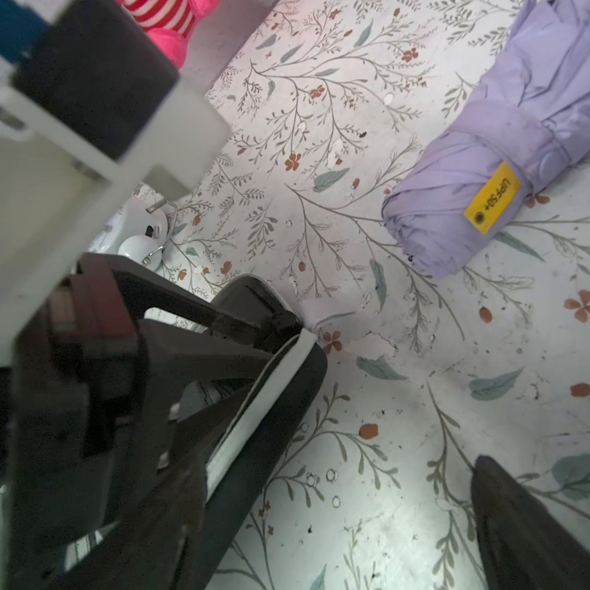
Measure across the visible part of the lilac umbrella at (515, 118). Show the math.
True size ≈ 6.2 cm
Opposite edges: (474, 89), (576, 163)
Apparent size = √((576 - 474)² + (163 - 89)²) = 126 px
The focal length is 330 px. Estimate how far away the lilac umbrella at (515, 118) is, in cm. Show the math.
Depth = focal length · true size / apparent size = 330 · 6.2 / 126 = 16.2 cm
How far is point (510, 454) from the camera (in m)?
0.147
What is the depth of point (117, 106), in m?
0.072
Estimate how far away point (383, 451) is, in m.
0.173
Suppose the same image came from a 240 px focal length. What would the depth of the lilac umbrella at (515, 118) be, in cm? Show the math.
Depth = focal length · true size / apparent size = 240 · 6.2 / 126 = 11.8 cm
